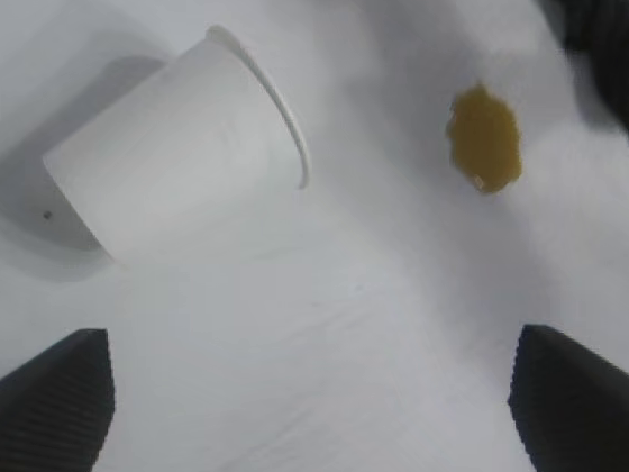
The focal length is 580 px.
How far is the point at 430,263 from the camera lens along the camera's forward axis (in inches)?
10.96

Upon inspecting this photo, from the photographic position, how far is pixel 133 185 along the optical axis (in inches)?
7.01

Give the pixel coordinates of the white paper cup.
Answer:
[178, 146]

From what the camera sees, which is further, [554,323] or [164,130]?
[554,323]

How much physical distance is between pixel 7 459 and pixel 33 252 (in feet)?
0.472

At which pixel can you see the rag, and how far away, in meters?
[614,33], 0.290 meters

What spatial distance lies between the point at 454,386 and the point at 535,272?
0.243 feet

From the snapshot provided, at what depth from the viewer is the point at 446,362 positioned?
277 millimetres

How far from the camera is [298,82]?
0.258 m

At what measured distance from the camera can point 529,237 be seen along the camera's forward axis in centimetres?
30.1

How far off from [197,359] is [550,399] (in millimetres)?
156

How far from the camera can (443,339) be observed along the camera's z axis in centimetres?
27.8

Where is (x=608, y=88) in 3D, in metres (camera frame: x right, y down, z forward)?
(0.153, -0.077, 0.303)

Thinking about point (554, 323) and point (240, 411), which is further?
point (554, 323)

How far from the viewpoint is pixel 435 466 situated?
0.889 ft

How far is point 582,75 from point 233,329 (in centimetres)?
23.0

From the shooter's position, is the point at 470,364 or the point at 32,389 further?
the point at 470,364

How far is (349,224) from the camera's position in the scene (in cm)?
26.4

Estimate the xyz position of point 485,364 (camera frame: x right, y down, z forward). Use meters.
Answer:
(0.084, 0.063, 0.285)

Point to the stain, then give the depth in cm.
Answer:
(485, 137), 28.8 cm
